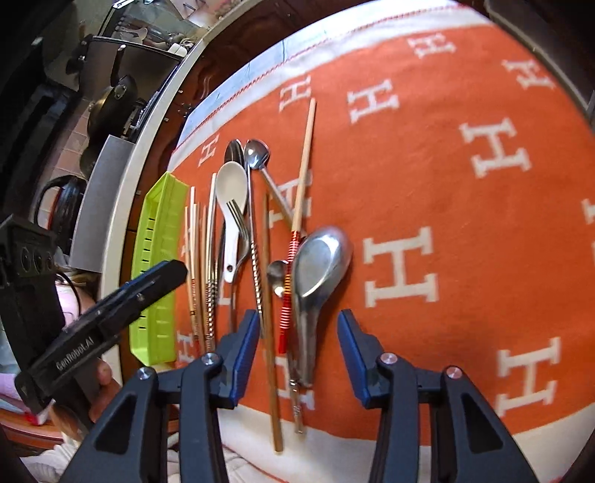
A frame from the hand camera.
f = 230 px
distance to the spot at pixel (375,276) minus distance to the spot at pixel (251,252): -65 mm
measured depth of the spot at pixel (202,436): 41 mm
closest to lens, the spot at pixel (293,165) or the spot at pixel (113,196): the spot at pixel (293,165)
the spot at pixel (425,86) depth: 131 mm
